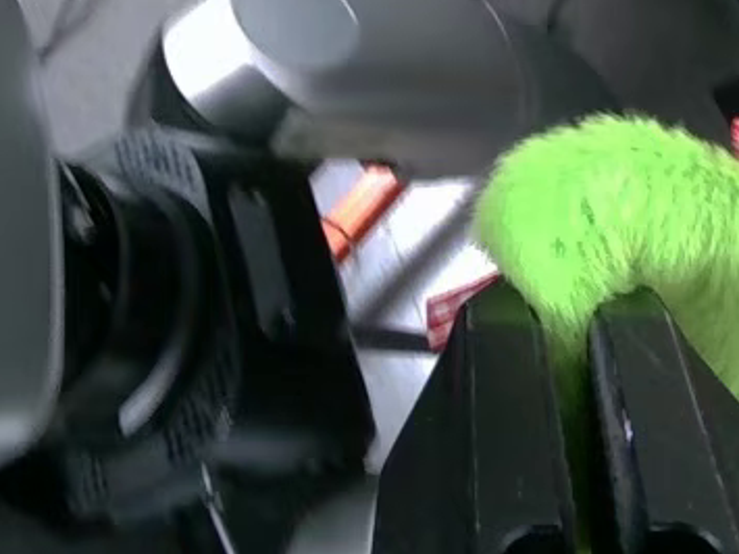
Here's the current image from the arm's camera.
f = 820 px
(1) From where this photo was taken, how far away is the fluffy green ball at (648, 238)? (Unit: inches) Roughly is fine.
Solution: 3
(2) From the camera's point of view, is the point at (725, 303) or the point at (494, 434) farther away?
Solution: point at (725, 303)
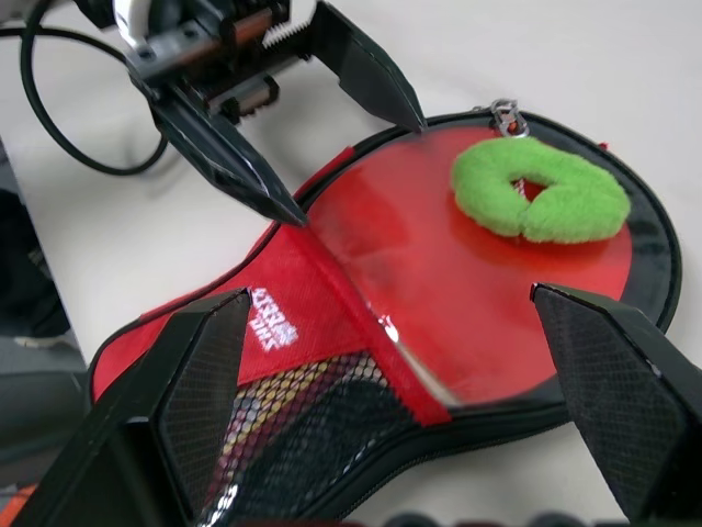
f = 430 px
(3) From where this photo was taken, how far away is the white logo at (274, 320)? (Unit: inches) Roughly is fine.
Solution: 8
(4) From the camera's point of view, is the point at (431, 243) or the point at (384, 485) farther away?
Solution: point at (431, 243)
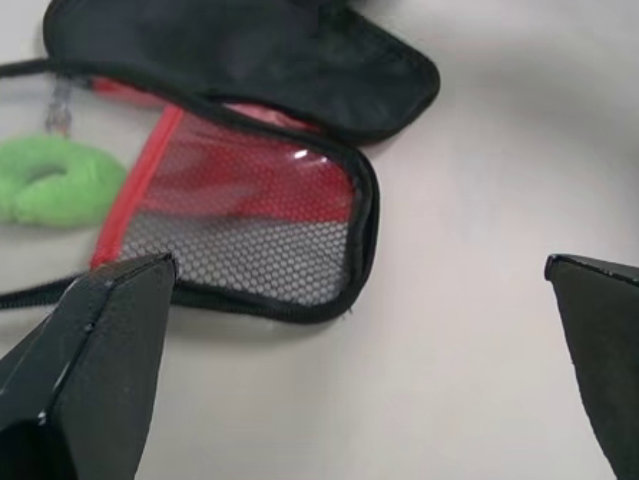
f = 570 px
(5) From where this photo was taken, how far away is the point at (609, 119)? (Unit: inches) Roughly is fine.
Solution: 13
(6) From the camera's point of view, is the point at (605, 53) or the point at (559, 300) farther away?
Solution: point at (605, 53)
